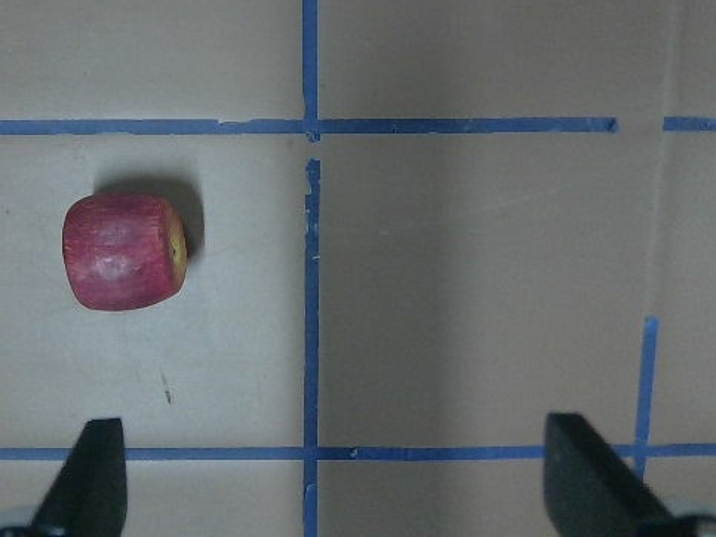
How wide is the red apple, so I know how far to open the claw?
(A) 8 cm (B) 4 cm
(A) 8 cm
i need the depth for the red apple
(A) 57 cm (B) 21 cm (C) 41 cm (D) 29 cm
(C) 41 cm
